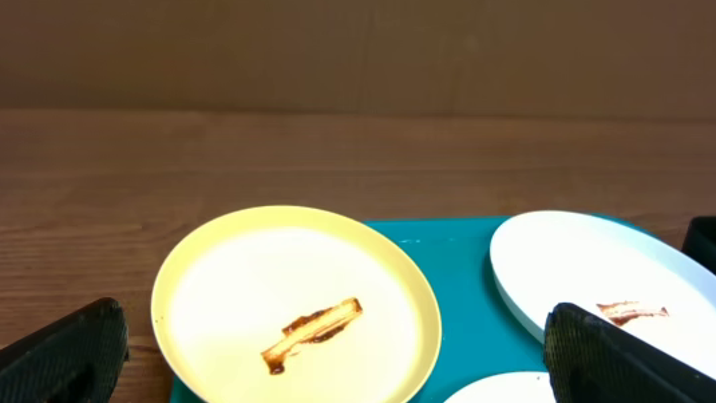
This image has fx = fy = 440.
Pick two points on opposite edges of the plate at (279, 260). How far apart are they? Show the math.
Real size ≈ 18.2 cm
Opposite edges: (151, 306), (436, 306)
Apparent size = 436 - 151 = 285 px
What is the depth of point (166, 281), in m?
0.273
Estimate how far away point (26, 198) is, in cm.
39.4
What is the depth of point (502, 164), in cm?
53.8
